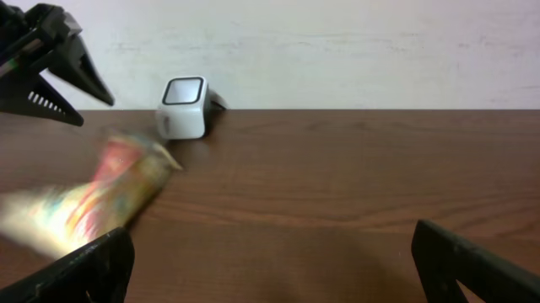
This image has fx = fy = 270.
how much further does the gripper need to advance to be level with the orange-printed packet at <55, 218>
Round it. About 0.18 metres.
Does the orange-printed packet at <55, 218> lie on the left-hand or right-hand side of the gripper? Pretty sure it's left.
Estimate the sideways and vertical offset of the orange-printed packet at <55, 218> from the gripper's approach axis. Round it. It's 0.24 metres left and 0.13 metres down.
